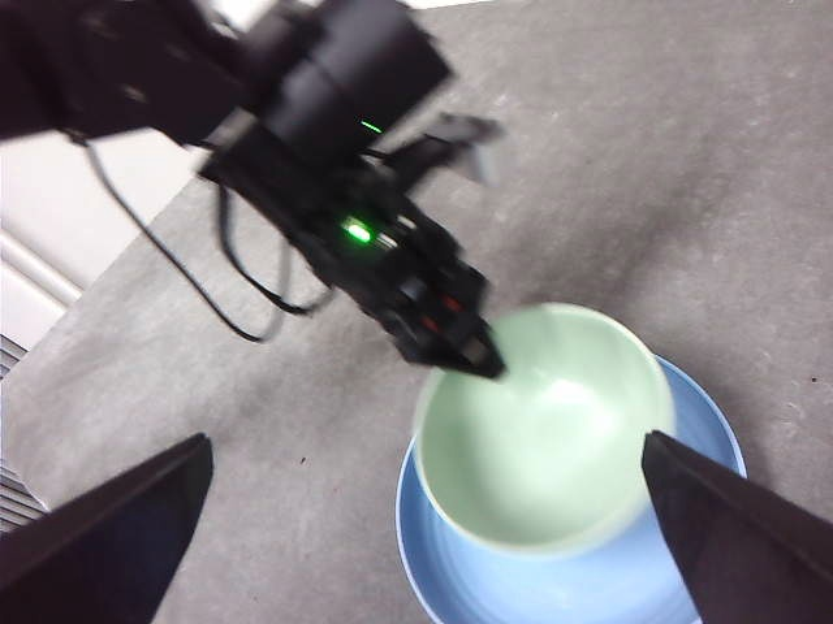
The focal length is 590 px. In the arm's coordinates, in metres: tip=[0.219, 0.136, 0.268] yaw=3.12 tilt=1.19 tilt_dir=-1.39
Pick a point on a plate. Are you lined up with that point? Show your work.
Plate: at (430, 572)
Going straight down, the gripper lands: below the picture
Error right in the picture ≈ -0.104 m
Error up in the picture ≈ 0.065 m
Picture right, in the arm's axes = (cos(yaw), sin(yaw)) = (cos(3.12), sin(3.12)) = (-1.000, 0.022)
Picture up, in the arm's axes = (-sin(yaw), cos(yaw)) = (-0.022, -1.000)
Move = error right × picture right + error up × picture up = -0.104 × (-1.000, 0.022) + 0.065 × (-0.022, -1.000) = (0.103, -0.067) m
New position = tip + move = (0.219, 0.136) + (0.103, -0.067) = (0.322, 0.069) m
Length of the move = √(0.103² + (-0.067)²) = 0.123 m
Lined up (within 0.02 m)? 0.123 ≥ 0.02, so no
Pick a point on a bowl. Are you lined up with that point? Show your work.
Bowl: at (540, 421)
Going straight down, the gripper lands: below the picture
Error right in the picture ≈ -0.020 m
Error up in the picture ≈ 0.128 m
Picture right, in the arm's axes = (cos(yaw), sin(yaw)) = (cos(3.12), sin(3.12)) = (-1.000, 0.022)
Picture up, in the arm's axes = (-sin(yaw), cos(yaw)) = (-0.022, -1.000)
Move = error right × picture right + error up × picture up = -0.020 × (-1.000, 0.022) + 0.128 × (-0.022, -1.000) = (0.017, -0.128) m
New position = tip + move = (0.219, 0.136) + (0.017, -0.128) = (0.236, 0.008) m
Length of the move = √(0.017² + (-0.128)²) = 0.129 m
Lined up (within 0.02 m)? 0.129 ≥ 0.02, so no
